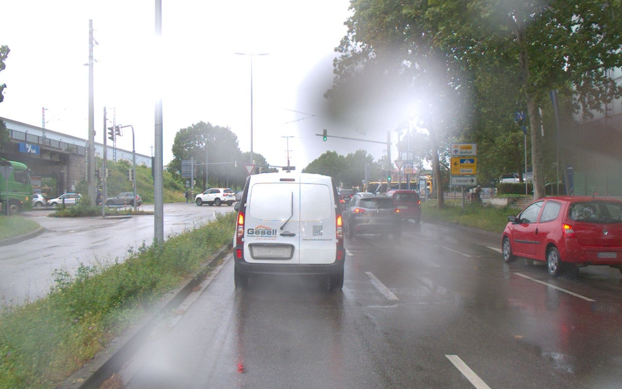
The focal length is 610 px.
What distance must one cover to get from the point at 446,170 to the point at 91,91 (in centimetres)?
2486

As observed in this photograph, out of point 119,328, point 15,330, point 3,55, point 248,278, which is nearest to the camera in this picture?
point 15,330

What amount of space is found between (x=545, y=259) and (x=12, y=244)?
56.3ft

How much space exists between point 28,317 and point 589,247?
9.19 metres

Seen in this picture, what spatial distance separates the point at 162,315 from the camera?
668 cm

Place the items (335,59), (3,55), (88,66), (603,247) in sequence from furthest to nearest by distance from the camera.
(88,66) → (335,59) → (3,55) → (603,247)

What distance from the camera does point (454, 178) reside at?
3367 cm

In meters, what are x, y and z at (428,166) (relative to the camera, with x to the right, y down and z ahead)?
(6.59, -1.50, 34.08)

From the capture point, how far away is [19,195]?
140ft

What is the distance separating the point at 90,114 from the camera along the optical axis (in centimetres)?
4188

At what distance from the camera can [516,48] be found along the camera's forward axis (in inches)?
786

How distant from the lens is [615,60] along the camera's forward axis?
2080 cm

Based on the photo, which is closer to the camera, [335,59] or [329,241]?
[329,241]

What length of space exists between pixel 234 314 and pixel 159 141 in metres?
3.93

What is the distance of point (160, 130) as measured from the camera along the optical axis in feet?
36.4

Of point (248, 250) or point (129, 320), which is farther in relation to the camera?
point (248, 250)

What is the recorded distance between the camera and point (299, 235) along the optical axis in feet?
29.0

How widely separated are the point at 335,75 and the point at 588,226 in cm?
2895

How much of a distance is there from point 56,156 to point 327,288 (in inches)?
2802

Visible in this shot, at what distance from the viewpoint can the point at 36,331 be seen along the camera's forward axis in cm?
540

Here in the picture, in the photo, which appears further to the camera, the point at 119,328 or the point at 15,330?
the point at 119,328

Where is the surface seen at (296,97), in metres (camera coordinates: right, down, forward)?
(-0.21, -1.35, 8.84)

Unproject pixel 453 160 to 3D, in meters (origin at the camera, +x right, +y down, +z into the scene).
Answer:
(7.86, -1.81, 33.68)
